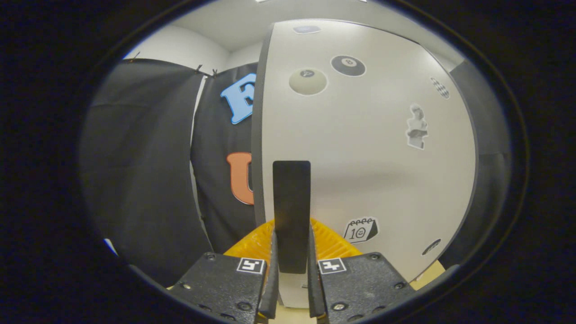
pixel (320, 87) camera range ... 6 in
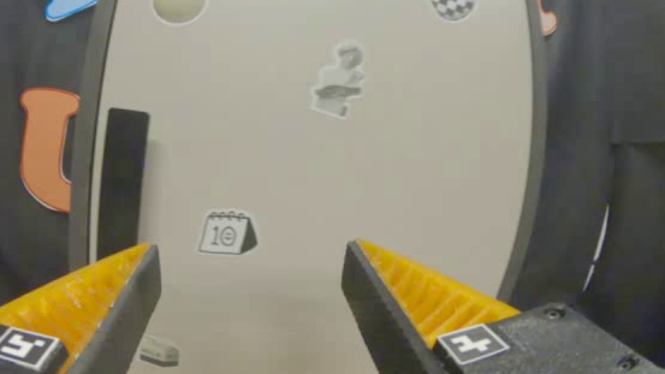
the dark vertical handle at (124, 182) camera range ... 9 in
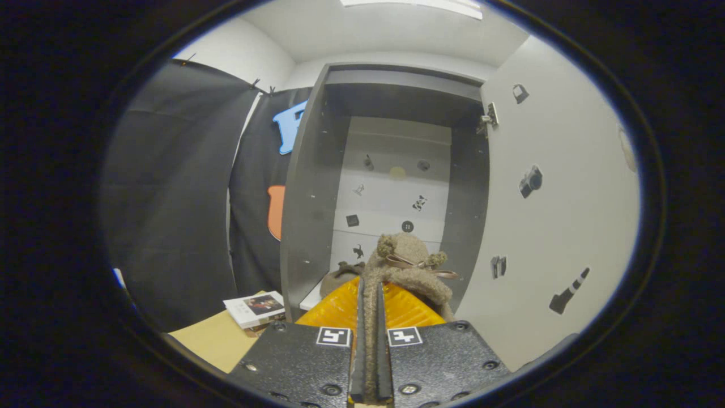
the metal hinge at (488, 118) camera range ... 10 in
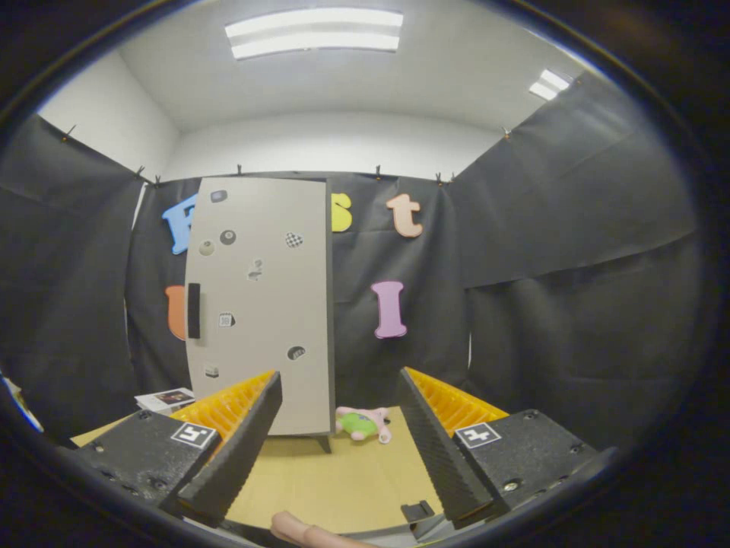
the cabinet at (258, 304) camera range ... 21 in
